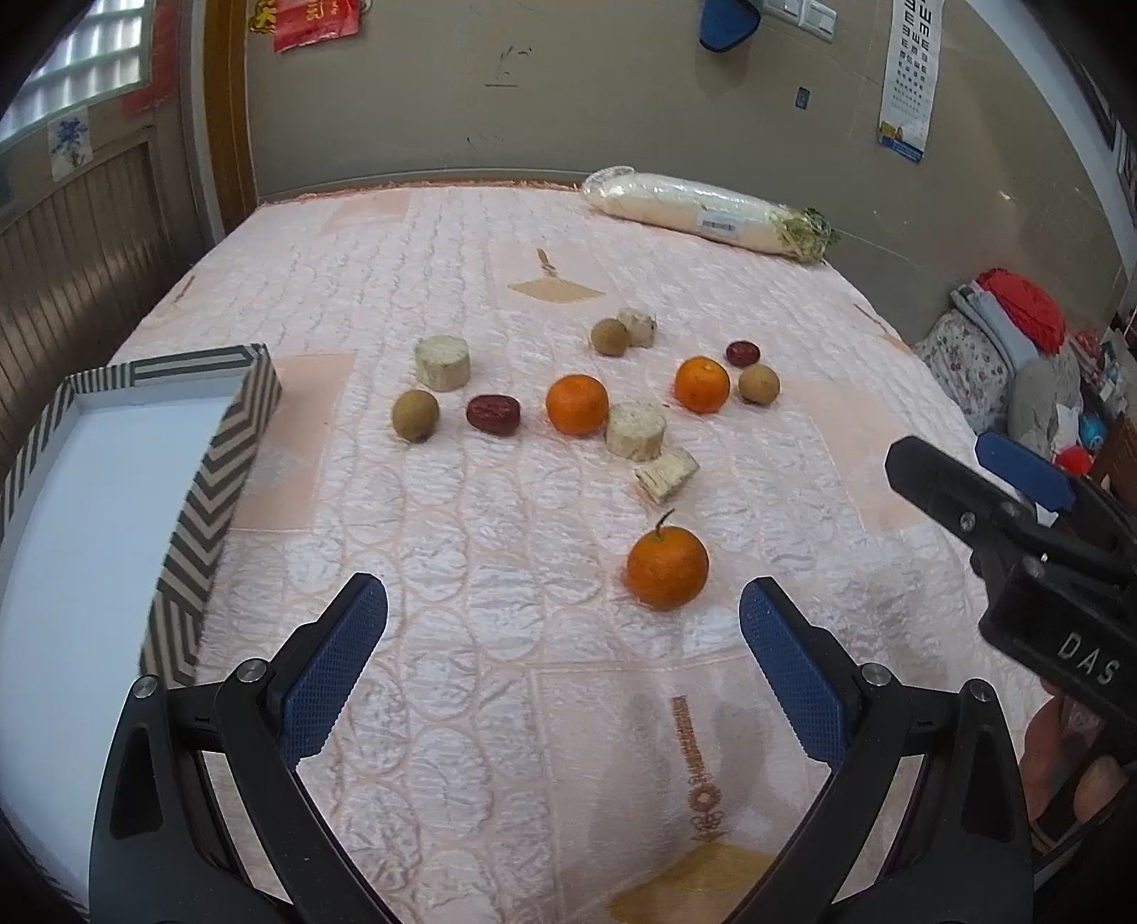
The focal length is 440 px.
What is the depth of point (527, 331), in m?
0.287
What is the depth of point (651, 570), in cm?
15.8
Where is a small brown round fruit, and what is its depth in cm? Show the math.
Location: (416, 412)
Edges: (403, 438), (427, 392)
Size in the image = sqrt((427 - 403)^2 + (438 - 392)^2) = 52 px
Physical size: about 2.6 cm
Distance = focal length * physical size / size in the image = 440 * 2.6 / 52 = 22.0 cm
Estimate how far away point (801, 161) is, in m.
0.636
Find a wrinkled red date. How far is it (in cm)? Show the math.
Location: (495, 415)
Edges: (466, 415), (520, 415)
Size in the image = 520 - 466 = 54 px
Physical size: about 2.7 cm
Distance = focal length * physical size / size in the image = 440 * 2.7 / 54 = 22.0 cm
